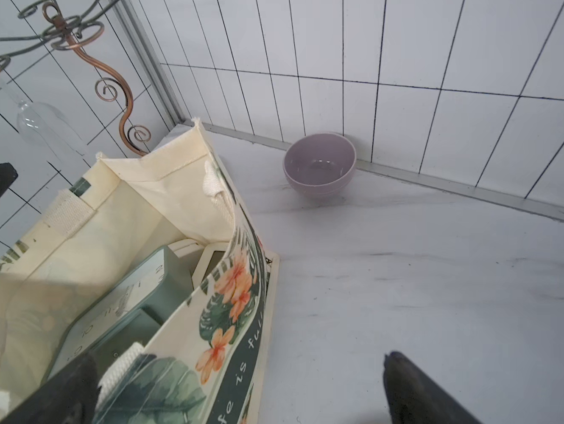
How far is the leaf-printed bag at 180,409 in front of your fingers, counting only the direction they point in mm? Approximately 45 mm
Should the hand be moved left or right to match up with the leaf-printed bag at 180,409? Left
by how far is the leaf-printed bag at 180,409 above or below the gripper axis in the wrist cam image
Report lengths in mm. Down: 101 mm
